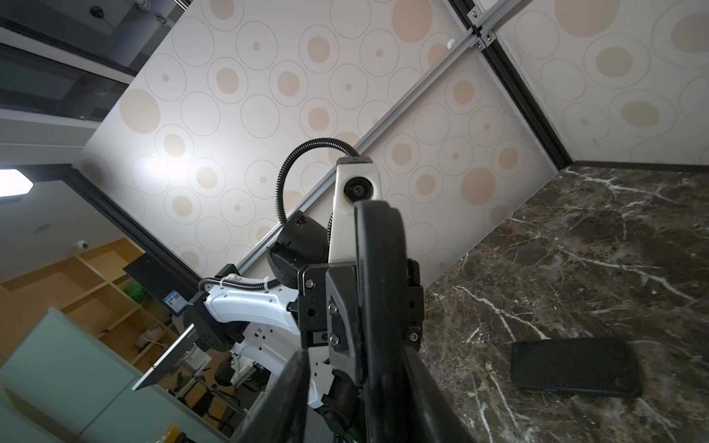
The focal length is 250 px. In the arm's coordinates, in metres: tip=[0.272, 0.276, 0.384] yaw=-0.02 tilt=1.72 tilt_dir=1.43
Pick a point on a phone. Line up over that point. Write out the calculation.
Phone: at (589, 365)
Going straight down, the gripper lands: below the picture
Error right in the picture ≈ 0.117 m
Error up in the picture ≈ 0.196 m
Picture right, in the arm's axes = (cos(yaw), sin(yaw)) = (cos(-0.02), sin(-0.02)) = (1.000, -0.020)
Picture up, in the arm's axes = (-sin(yaw), cos(yaw)) = (0.020, 1.000)
Move = error right * picture right + error up * picture up = 0.117 * (1.000, -0.020) + 0.196 * (0.020, 1.000) = (0.121, 0.194) m
New position = tip + move = (0.272, 0.276) + (0.121, 0.194) = (0.393, 0.470) m
Distance to move = sqrt(0.121^2 + 0.194^2) = 0.229 m
Lined up already (within 0.02 m)? 0.229 >= 0.02, so no
